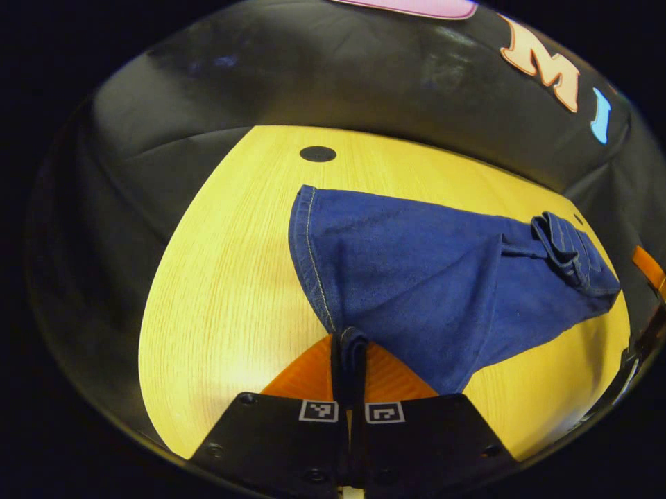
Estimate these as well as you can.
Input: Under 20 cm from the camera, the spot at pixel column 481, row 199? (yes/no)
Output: no
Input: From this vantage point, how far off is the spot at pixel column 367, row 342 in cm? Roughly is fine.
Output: roughly 13 cm
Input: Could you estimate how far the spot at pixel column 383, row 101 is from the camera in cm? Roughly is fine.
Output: roughly 33 cm
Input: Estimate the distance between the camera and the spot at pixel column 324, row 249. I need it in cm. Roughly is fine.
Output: roughly 20 cm
